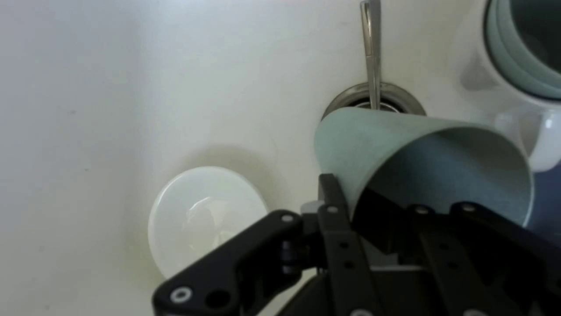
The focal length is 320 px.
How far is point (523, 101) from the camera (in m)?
0.19
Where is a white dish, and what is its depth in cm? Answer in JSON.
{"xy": [209, 204], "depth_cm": 36.0}
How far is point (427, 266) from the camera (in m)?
0.09
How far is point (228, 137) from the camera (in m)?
0.37
